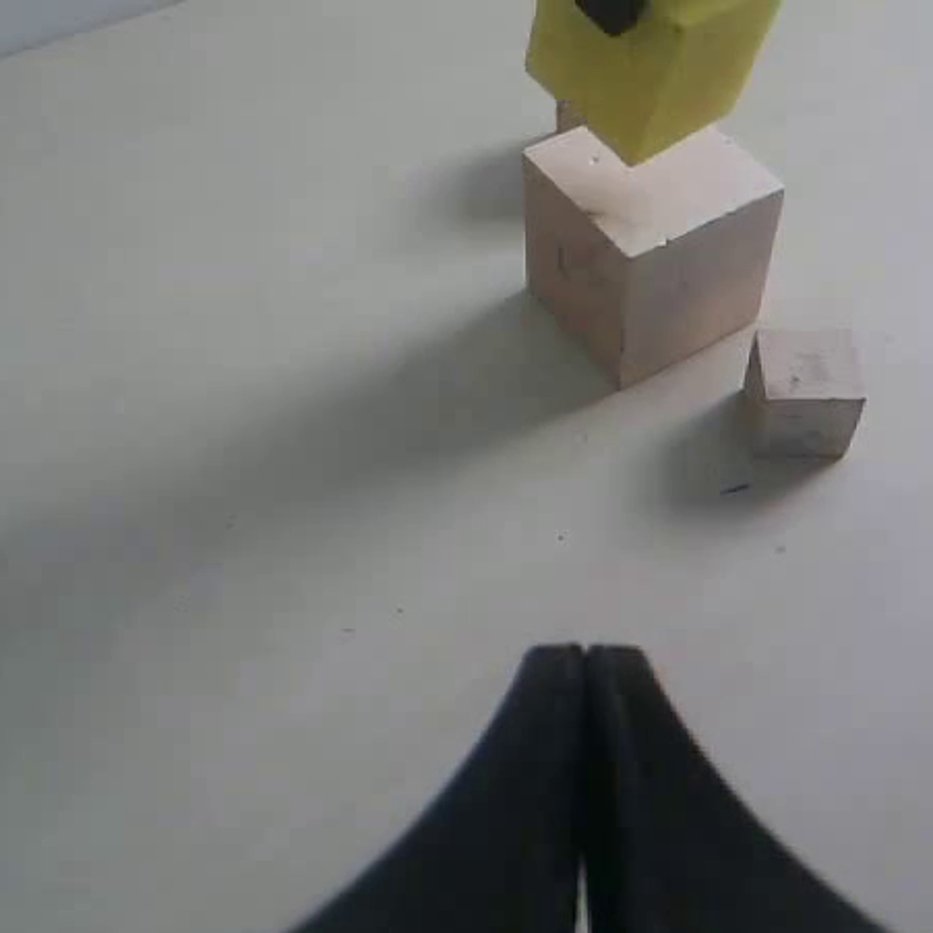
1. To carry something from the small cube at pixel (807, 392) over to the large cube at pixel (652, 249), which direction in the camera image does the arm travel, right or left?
left
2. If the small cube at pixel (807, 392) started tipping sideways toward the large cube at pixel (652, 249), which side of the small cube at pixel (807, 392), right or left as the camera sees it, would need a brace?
left
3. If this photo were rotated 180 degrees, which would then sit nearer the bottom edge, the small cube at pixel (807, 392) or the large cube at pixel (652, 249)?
the large cube
